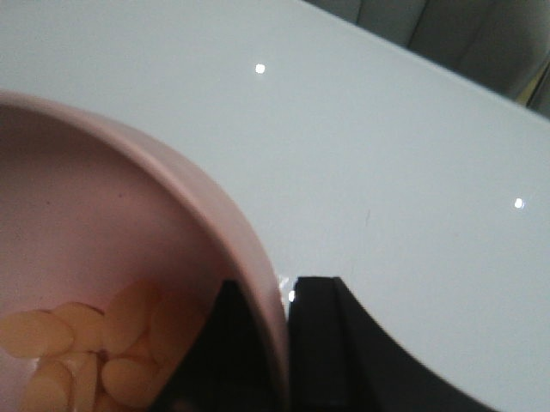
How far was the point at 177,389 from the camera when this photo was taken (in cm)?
7.3

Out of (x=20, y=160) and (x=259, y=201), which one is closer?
(x=20, y=160)

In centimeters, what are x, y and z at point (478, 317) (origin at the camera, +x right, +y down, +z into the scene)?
(17.6, 10.4, 36.6)

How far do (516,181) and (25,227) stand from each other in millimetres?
499

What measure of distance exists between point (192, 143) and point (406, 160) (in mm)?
244

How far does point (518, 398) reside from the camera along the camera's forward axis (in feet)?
1.063

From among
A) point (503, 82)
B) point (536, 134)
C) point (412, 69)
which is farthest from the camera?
point (503, 82)

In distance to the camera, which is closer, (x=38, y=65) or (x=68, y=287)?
(x=68, y=287)

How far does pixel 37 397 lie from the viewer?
5.65 inches

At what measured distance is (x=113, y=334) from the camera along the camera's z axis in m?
0.151

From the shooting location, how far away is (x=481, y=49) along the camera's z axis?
30.58 inches

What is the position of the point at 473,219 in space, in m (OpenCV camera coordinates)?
(0.208, 0.024, 0.441)

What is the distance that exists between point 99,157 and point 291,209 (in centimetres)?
29.9

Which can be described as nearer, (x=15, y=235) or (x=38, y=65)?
(x=15, y=235)

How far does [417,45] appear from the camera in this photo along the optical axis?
0.896 meters

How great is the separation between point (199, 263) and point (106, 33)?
54.8 centimetres

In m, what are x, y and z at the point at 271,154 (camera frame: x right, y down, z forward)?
(-0.001, -0.046, 0.470)

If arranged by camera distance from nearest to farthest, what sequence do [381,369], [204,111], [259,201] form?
[381,369], [259,201], [204,111]

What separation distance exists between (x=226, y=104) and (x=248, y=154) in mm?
91

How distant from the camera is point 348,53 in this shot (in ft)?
2.067

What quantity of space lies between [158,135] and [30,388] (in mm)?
353

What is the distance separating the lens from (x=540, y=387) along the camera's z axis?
0.332 metres

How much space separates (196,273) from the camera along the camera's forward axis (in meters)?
0.149
